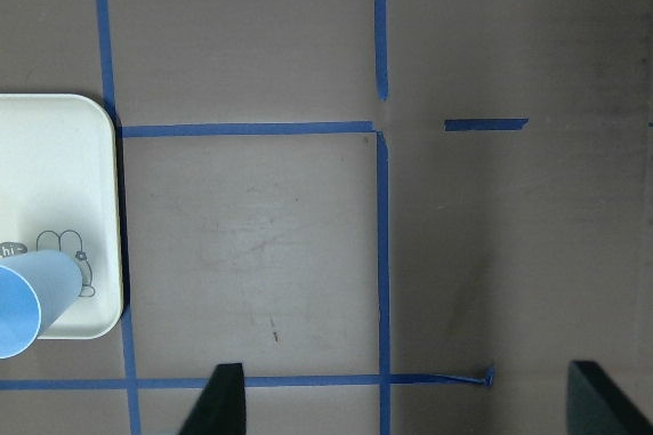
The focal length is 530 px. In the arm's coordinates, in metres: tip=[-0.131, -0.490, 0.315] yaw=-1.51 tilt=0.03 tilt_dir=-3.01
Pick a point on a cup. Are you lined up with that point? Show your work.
Cup: at (39, 281)
Going straight down, the gripper lands at: (381, 194)
Error right in the image: about -0.273 m
Error up in the image: about -0.057 m
Image right, in the arm's axes = (cos(yaw), sin(yaw)) = (cos(-1.51), sin(-1.51)) = (0.061, -0.998)
Image up, in the arm's axes = (-sin(yaw), cos(yaw)) = (0.998, 0.061)
Move = error right * image right + error up * image up = -0.273 * (0.061, -0.998) + (-0.057) * (0.998, 0.061) = (-0.074, 0.269) m
Goal = tip + move = (-0.131, -0.490) + (-0.074, 0.269) = (-0.205, -0.221) m
Length of the move = sqrt((-0.074)^2 + 0.269^2) = 0.279 m
Lined up (within 0.02 m)? 0.279 >= 0.02, so no
